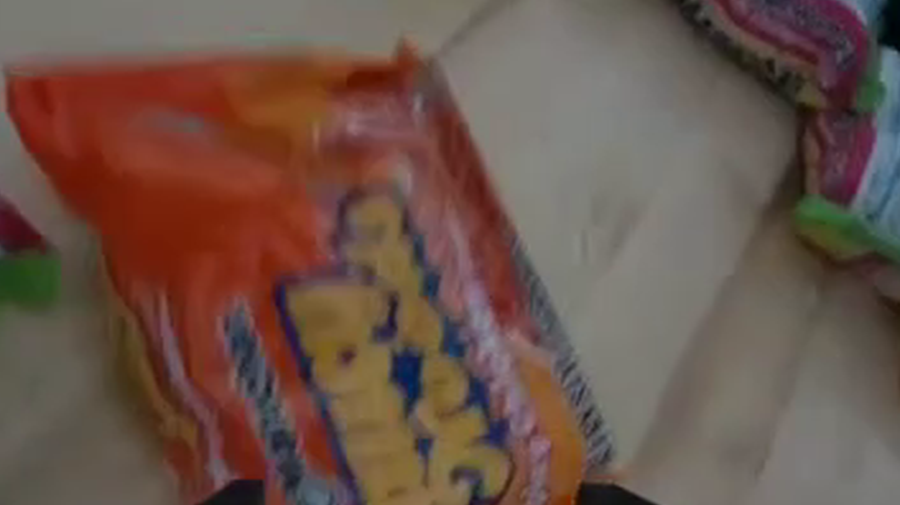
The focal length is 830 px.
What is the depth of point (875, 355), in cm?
35.9
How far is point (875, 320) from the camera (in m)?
0.365
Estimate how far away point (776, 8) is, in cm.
33.6
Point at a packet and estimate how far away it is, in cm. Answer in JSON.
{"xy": [355, 371], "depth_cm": 17.2}
